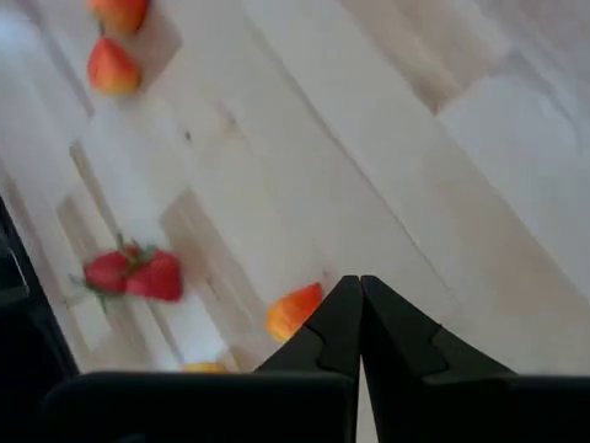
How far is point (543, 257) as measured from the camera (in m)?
0.165

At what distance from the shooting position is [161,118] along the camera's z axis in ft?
0.901

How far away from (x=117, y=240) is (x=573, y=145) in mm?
285

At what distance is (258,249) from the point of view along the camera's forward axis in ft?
0.780

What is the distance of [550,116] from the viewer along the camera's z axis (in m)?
0.163

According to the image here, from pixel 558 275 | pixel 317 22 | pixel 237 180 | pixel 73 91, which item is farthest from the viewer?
pixel 73 91

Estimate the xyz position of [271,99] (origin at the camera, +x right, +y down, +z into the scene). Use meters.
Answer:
(-0.013, -0.070, 0.232)

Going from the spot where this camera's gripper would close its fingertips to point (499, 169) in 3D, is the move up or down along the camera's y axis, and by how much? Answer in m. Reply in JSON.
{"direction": "up", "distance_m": 0.043}

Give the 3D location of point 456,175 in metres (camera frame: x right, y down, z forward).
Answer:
(0.076, -0.022, 0.182)

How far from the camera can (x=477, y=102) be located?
177 millimetres

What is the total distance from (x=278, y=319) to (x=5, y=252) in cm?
27.1

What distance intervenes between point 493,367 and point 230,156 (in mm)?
210

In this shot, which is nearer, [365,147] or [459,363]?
[459,363]

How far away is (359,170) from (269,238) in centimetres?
6.6

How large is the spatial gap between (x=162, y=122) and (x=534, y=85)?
220mm

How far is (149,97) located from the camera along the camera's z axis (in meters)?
0.280

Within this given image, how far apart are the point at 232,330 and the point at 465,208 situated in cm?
15.4

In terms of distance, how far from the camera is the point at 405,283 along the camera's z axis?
0.641 feet

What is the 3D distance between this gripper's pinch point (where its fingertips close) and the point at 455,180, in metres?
0.101

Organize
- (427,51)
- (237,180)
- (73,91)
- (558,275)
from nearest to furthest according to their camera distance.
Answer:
(558,275)
(427,51)
(237,180)
(73,91)

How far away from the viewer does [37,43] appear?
1.119 feet

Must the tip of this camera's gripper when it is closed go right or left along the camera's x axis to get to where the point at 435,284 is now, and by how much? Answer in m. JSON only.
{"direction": "right", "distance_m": 0.050}

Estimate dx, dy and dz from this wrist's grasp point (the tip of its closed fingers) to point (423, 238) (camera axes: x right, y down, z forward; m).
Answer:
(0.044, -0.011, 0.082)

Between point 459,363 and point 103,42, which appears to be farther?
point 103,42

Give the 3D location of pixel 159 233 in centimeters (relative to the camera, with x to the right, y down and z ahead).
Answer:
(-9.1, 0.8, 27.8)

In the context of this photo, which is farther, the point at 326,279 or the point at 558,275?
the point at 326,279

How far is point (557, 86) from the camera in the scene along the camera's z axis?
0.529 ft
